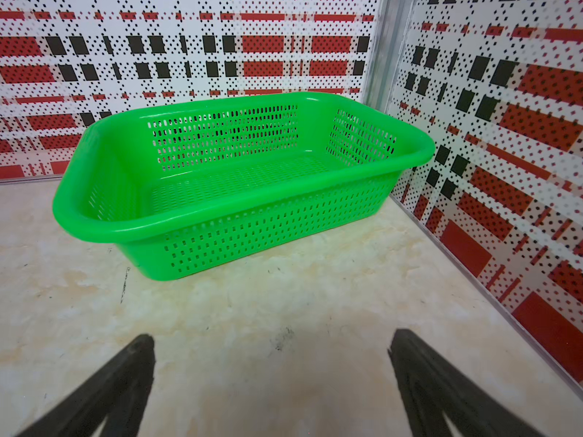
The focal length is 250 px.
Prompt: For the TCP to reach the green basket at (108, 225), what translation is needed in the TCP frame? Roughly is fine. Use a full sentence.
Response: The hand-frame displacement from the fingertips to the green basket at (108, 225) is 5 inches left, 0 inches up and 3 inches forward.

